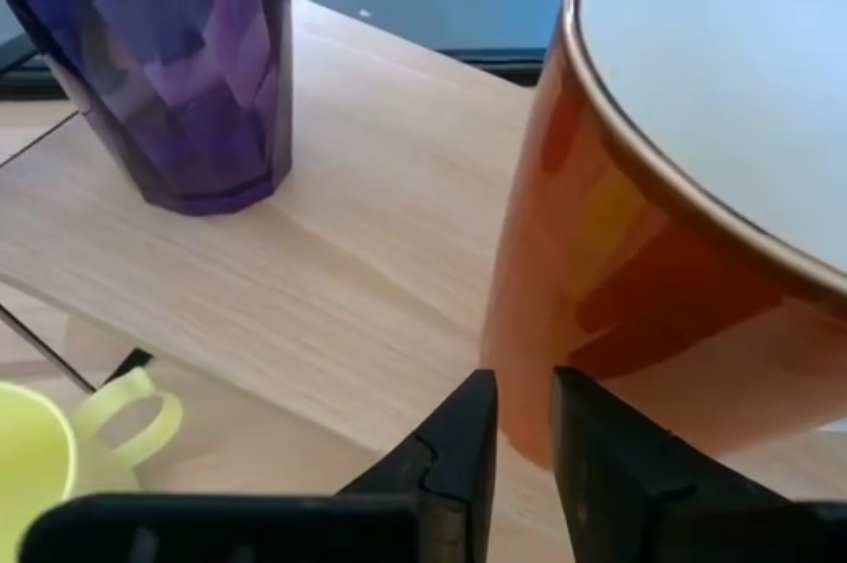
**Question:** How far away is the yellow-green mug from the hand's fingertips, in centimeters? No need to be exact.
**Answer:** 24 cm

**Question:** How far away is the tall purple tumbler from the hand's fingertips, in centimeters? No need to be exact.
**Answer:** 13 cm

